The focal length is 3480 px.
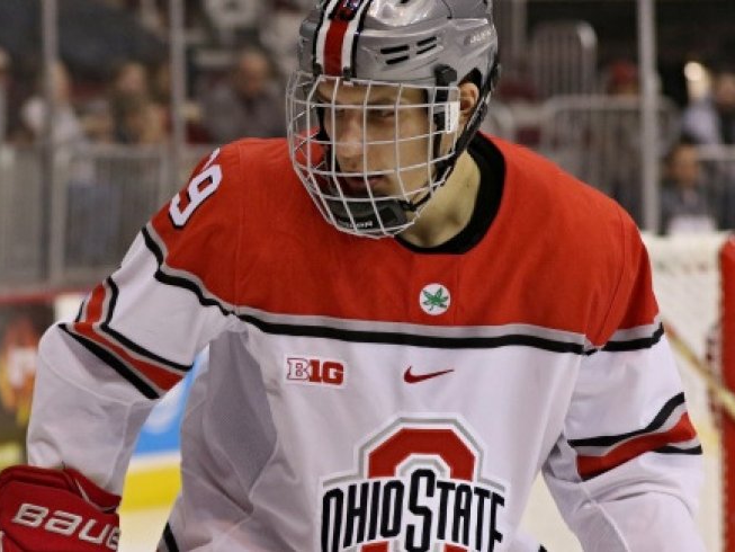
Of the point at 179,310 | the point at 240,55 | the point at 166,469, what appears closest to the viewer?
the point at 179,310

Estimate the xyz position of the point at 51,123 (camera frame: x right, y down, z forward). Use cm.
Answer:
(-118, -57, 1296)

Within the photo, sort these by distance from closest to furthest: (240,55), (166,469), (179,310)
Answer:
(179,310)
(166,469)
(240,55)

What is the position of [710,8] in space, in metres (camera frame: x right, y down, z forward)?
(1.88, -1.46, 19.06)

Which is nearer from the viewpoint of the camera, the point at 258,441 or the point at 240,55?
the point at 258,441

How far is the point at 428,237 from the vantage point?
4125mm

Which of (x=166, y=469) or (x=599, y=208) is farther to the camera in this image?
(x=166, y=469)

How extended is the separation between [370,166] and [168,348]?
358 millimetres

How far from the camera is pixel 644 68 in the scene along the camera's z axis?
1464 cm

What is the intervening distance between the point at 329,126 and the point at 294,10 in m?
14.5

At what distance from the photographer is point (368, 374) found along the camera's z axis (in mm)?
4034

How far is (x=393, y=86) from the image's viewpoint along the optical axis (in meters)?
3.92

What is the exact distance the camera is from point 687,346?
9655 mm

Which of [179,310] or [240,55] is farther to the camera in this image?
[240,55]

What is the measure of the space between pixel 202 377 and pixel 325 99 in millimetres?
568

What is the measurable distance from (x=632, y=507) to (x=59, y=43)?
8.88 meters

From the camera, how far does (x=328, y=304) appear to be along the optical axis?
159 inches

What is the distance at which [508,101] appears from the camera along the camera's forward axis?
1760 cm

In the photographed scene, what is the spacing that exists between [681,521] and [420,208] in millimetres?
601

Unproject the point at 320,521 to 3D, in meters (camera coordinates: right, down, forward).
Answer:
(-0.06, 0.29, 4.10)

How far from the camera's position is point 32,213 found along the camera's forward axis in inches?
503

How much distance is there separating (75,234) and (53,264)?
1.18 ft

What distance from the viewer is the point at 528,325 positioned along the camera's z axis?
4.10m
